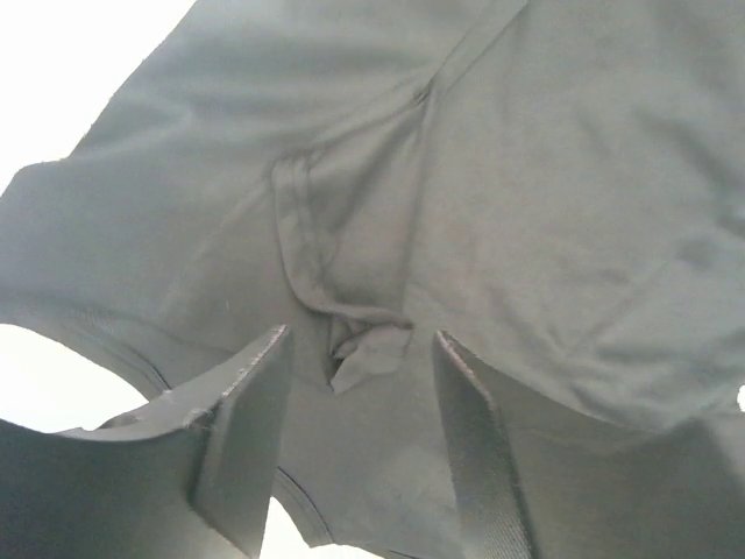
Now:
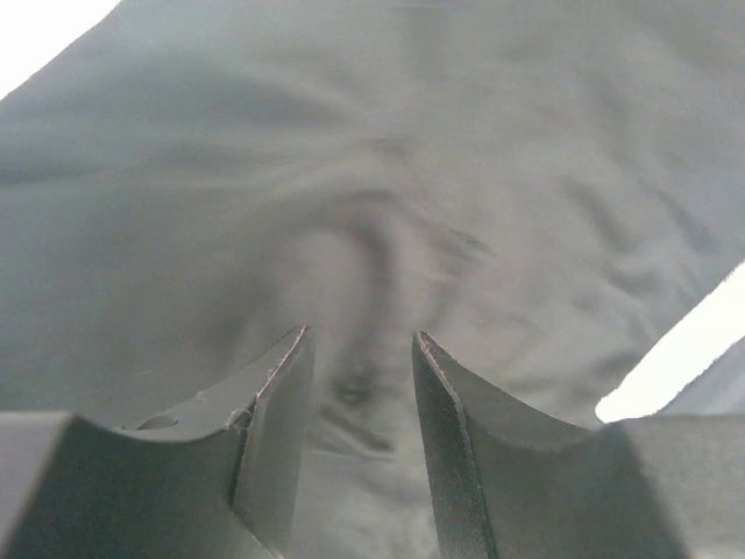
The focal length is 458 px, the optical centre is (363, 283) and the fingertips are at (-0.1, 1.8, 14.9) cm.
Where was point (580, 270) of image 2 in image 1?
[686, 220]
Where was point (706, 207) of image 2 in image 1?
out of view
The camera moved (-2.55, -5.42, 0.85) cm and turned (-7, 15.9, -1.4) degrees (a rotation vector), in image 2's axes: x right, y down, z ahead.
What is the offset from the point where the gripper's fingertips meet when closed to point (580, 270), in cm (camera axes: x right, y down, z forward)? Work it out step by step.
In image 1: (686, 220)
Lens distortion: small
Without the rotation = (686, 220) rotated by (7, -15.9, 1.4) degrees = (530, 180)
Parallax in y = 180 − 270 = -90 px
Pixels from centre = 180 − 283 = -103 px
Depth = (focal length × move down − pixels from centre × move ahead) ÷ parallax = (458 × (-5.42) − (-103) × 0.85) ÷ (-90) = (-2482.36 − (-87.55)) ÷ (-90) = -2394.81 ÷ (-90) = 26.6 cm
Right of the camera = (x − centre x) × depth ÷ focal length = (580 − 363) × 26.6 ÷ 458 = 12.6 cm
Down from the camera = (y − centre y) × depth ÷ focal length = (270 − 283) × 26.6 ÷ 458 = -0.8 cm
Offset = (right, down, depth) − fingertips = (12.6, -0.8, 26.6) − (-0.1, 1.8, 14.9) = (12.7, -2.6, 11.7) cm
Is that point where the fingertips would close? no
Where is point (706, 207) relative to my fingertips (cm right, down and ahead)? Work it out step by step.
In image 1: out of view, so can't triangulate
Estimated depth ≈ 28.1 cm
Right of the camera ≈ 21.4 cm
Down from the camera ≈ -4.7 cm
Offset = (right, down, depth) − fingertips = (21.4, -4.7, 28.1) − (-0.1, 1.8, 14.9) = (21.5, -6.5, 13.2) cm
Is that point where the fingertips would close? no
